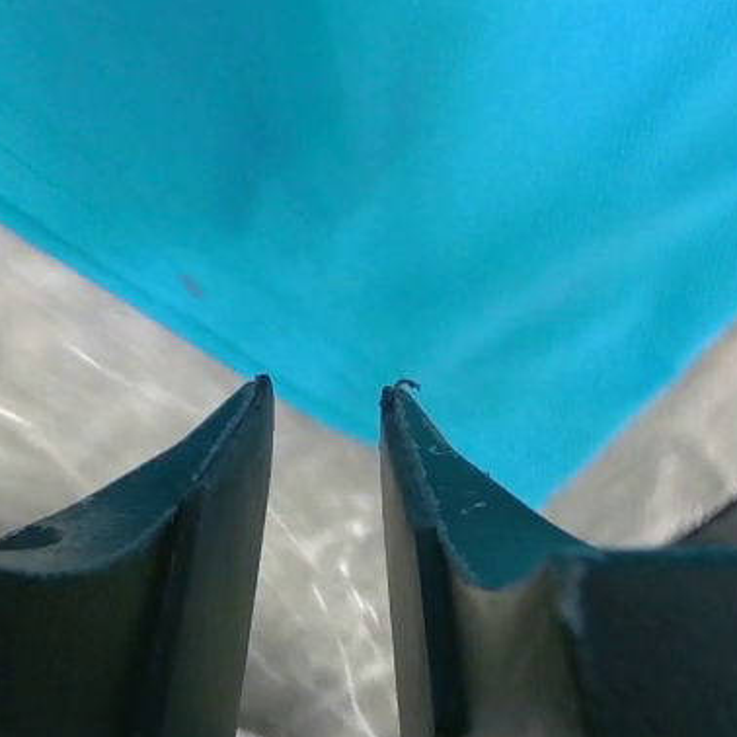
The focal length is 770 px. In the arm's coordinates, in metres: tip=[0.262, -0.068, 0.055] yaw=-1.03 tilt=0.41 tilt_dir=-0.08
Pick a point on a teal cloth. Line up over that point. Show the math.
Teal cloth: at (478, 119)
Where the gripper would land: (285, 282)
Offset right in the image ~ 0.046 m
Offset up in the image ~ 0.039 m
Image right, in the arm's axes = (cos(yaw), sin(yaw)) = (cos(-1.03), sin(-1.03)) = (0.515, -0.857)
Image up, in the arm's axes = (-sin(yaw), cos(yaw)) = (0.857, 0.515)
Move = offset right * image right + offset up * image up = 0.046 * (0.515, -0.857) + 0.039 * (0.857, 0.515) = (0.057, -0.019) m
Goal = tip + move = (0.262, -0.068) + (0.057, -0.019) = (0.319, -0.087) m
Length of the move = sqrt(0.057**2 + (-0.019)**2) = 0.060 m
Lined up already (within 0.02 m)? 0.060 >= 0.02, so no
